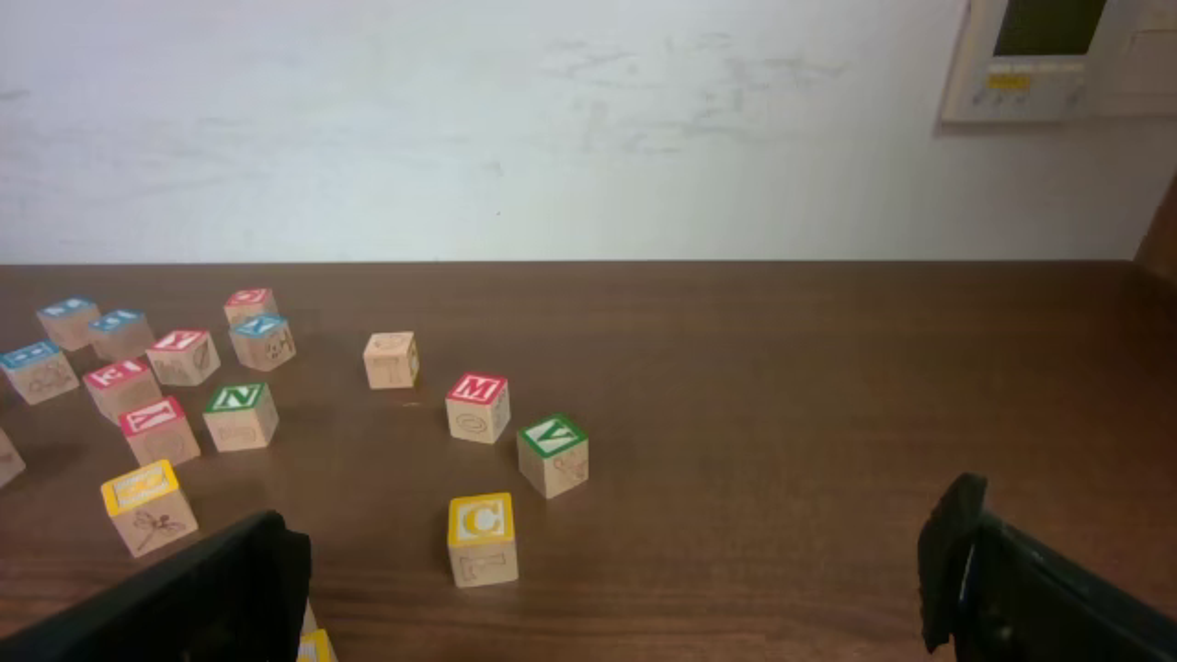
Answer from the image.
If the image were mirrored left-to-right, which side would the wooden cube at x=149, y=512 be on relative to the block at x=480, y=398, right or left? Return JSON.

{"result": "right"}

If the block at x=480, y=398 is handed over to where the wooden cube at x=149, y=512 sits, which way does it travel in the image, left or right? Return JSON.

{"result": "left"}

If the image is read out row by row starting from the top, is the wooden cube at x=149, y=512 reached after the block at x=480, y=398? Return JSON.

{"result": "yes"}

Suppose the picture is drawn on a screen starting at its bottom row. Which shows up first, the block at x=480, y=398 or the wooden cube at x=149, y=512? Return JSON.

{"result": "the wooden cube"}

